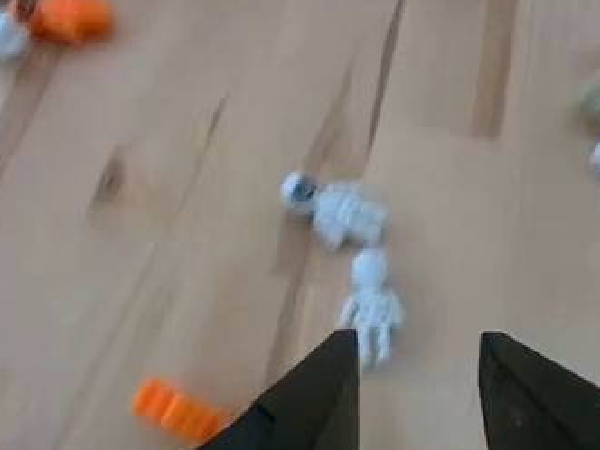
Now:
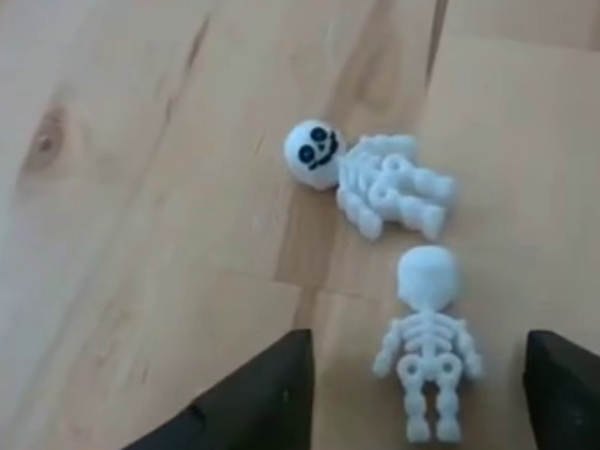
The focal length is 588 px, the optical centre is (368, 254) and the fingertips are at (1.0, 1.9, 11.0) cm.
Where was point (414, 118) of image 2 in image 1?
[361, 171]
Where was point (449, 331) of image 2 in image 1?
[384, 299]
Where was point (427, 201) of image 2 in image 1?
[370, 222]
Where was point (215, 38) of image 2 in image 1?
[230, 113]
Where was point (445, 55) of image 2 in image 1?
[381, 132]
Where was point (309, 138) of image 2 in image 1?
[299, 183]
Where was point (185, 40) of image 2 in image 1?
[208, 114]
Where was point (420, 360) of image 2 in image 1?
[367, 315]
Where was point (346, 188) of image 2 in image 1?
[321, 215]
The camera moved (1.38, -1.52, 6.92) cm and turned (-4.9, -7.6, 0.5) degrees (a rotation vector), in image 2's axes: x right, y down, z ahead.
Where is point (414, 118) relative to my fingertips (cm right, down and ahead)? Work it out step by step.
In image 1: (361, 171)
Lens distortion: small
Without the rotation = (361, 171) rotated by (4.9, 7.6, -0.5) degrees = (439, 118)
Parallax in x = 439 - 414 = 25 px
Pixels from centre = 439 - 368 = 71 px
Depth = (focal length × move right - pixels from centre × move ahead) / parallax = (588 × 1.38 - 71 × 6.92) / 25 = (811.44 - 491.32) / 25 = 320.12 / 25 = 12.8 cm
Right of the camera = (x - centre x) × depth / focal length = (414 - 368) × 12.8 / 588 = 1.0 cm
Down from the camera = (y - centre y) × depth / focal length = (118 - 254) × 12.8 / 588 = -3.0 cm
From the fingertips = (right, down, depth) - fingertips = (1.0, -3.0, 12.8) - (1.0, 1.9, 11.0) = (0.0, -4.9, 1.8) cm
Is that point where the fingertips would close? no
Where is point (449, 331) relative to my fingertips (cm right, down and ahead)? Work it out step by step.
In image 1: (384, 299)
Lens distortion: small
Without the rotation = (384, 299) rotated by (4.9, 7.6, -0.5) degrees = (463, 248)
Parallax in y = 248 - 331 = -83 px
Pixels from centre = 248 - 254 = -6 px
Depth = (focal length × move down - pixels from centre × move ahead) / parallax = (588 × (-1.52) - (-6) × 6.92) / (-83) = (-893.76 - (-41.52)) / (-83) = -852.24 / (-83) = 10.3 cm
Right of the camera = (x - centre x) × depth / focal length = (449 - 368) × 10.3 / 588 = 1.4 cm
Down from the camera = (y - centre y) × depth / focal length = (331 - 254) × 10.3 / 588 = 1.3 cm
From the fingertips = (right, down, depth) - fingertips = (1.4, 1.3, 10.3) - (1.0, 1.9, 11.0) = (0.4, -0.6, -0.7) cm
Is that point where the fingertips would close? yes
